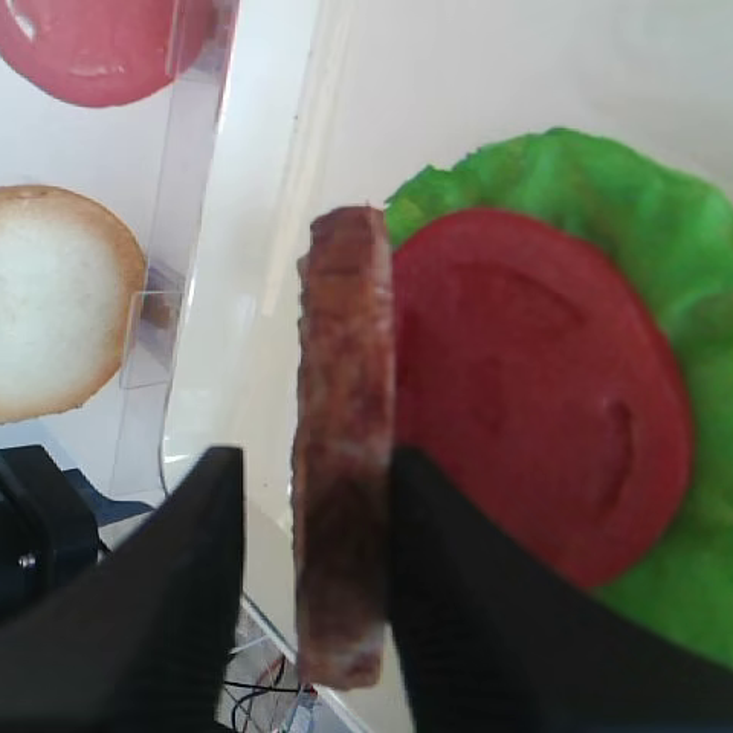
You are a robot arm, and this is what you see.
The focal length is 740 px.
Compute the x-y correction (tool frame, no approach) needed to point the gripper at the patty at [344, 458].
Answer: 0.5 cm right, 1.4 cm up
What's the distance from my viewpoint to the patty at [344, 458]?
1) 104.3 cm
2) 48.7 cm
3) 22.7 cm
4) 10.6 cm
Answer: 4
